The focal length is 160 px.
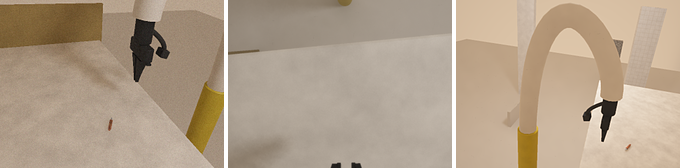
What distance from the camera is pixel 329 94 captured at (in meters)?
0.158

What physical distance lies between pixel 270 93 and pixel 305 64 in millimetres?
45

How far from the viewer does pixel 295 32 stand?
1.024 metres

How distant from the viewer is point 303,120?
0.165 meters

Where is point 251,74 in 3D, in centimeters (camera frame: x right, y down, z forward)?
(-8.1, -0.8, 15.5)

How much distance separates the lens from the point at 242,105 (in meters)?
0.163

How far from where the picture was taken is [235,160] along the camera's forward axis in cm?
17.9

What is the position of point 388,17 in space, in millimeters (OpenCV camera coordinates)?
(300, -408, 987)

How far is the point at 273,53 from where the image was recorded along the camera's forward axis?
0.490ft

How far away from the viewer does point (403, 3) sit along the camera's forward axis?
965 mm

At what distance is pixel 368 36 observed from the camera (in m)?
1.017

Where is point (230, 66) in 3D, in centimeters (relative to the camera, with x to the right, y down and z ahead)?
(-9.9, -1.5, 15.4)

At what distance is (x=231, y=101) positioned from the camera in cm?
16.2

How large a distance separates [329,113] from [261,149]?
84 mm
